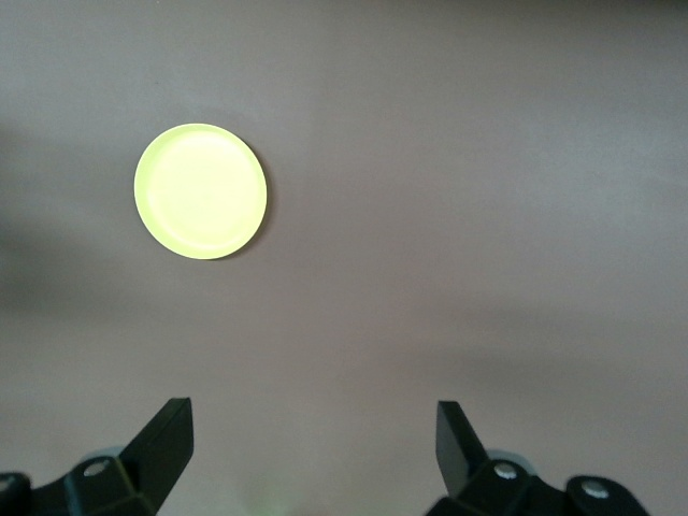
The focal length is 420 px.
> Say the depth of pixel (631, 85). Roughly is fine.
The distance between the lens and pixel (631, 85) is 55 centimetres.
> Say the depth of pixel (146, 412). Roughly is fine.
The distance between the lens and pixel (146, 412) is 65 centimetres.
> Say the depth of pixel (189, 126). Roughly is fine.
The distance between the lens and pixel (189, 126) is 56 centimetres.
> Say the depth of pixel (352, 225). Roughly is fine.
The distance between the lens and pixel (352, 225) is 59 centimetres.
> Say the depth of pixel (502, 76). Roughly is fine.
The distance between the lens and pixel (502, 76) is 55 centimetres.
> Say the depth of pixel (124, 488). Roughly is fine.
The distance between the lens and pixel (124, 488) is 10 centimetres.
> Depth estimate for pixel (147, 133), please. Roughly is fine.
The camera is separated from pixel (147, 133) by 58 centimetres.
